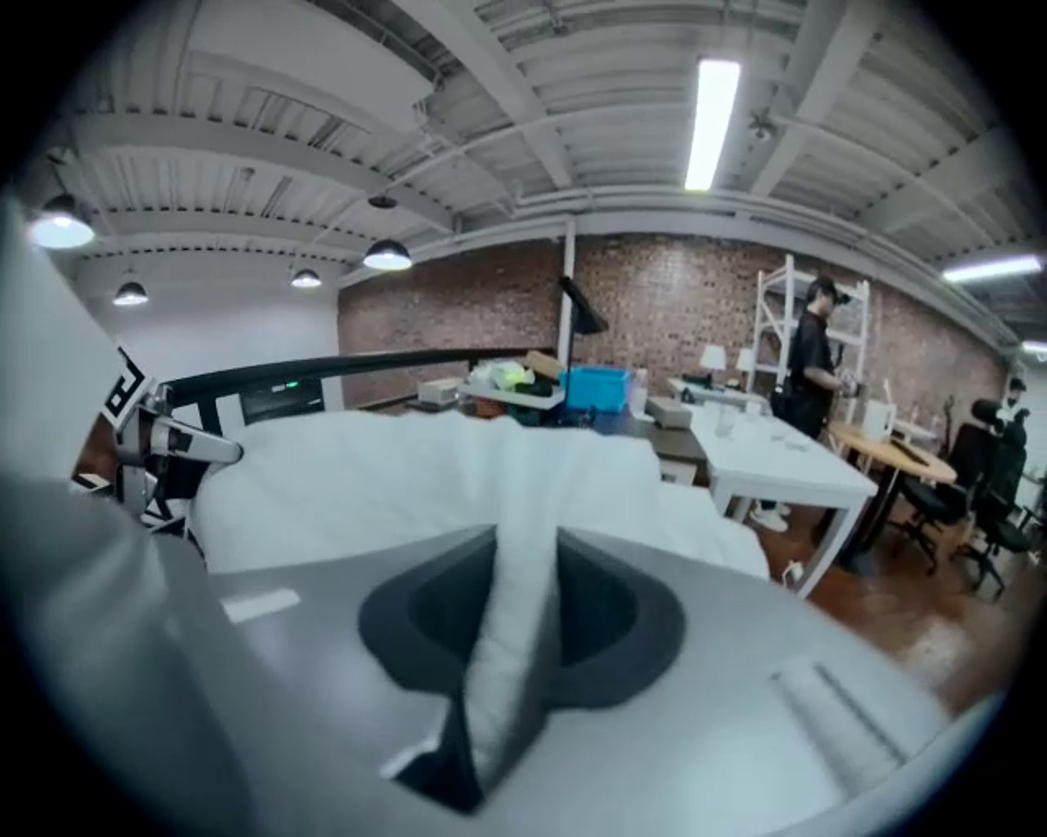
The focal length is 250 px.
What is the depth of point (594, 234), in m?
2.51
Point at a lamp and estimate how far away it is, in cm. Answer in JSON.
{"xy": [386, 254], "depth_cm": 208.6}
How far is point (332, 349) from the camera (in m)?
5.10
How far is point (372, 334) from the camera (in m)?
4.58
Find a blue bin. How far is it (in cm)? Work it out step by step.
Pixel: (597, 388)
Endpoints: (570, 386), (627, 392)
Apparent span = sqrt((627 - 570)^2 + (392 - 386)^2) = 57 px
True span: about 24.8 cm
Depth = focal length * true span / apparent span = 250 * 24.8 / 57 = 108.8 cm
